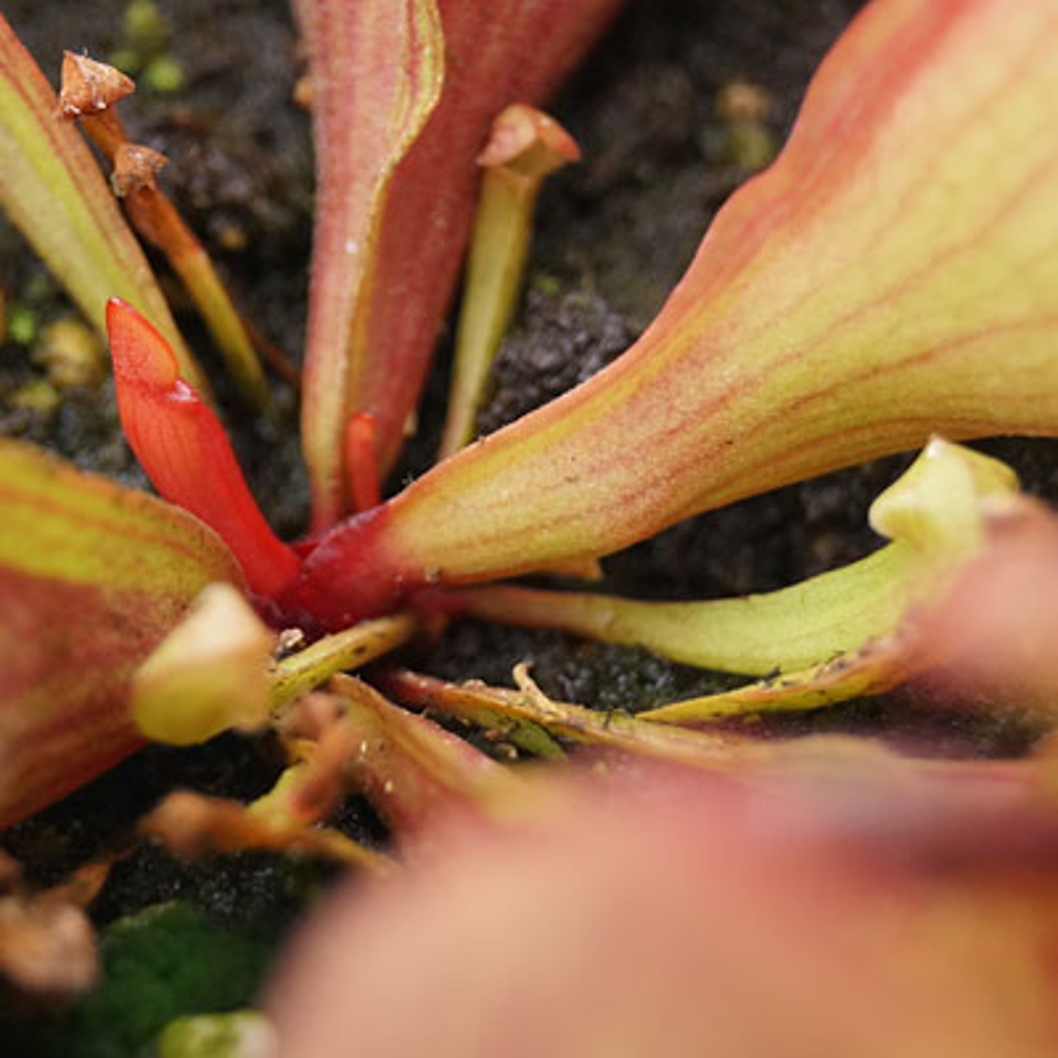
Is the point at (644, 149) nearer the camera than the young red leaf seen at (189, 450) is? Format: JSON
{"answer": false}
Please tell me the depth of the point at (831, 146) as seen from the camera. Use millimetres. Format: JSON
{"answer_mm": 143}
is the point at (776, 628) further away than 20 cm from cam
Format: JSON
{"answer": false}
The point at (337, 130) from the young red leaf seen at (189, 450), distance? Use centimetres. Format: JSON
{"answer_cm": 2.9}
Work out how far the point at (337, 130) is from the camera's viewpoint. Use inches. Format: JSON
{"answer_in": 6.3}
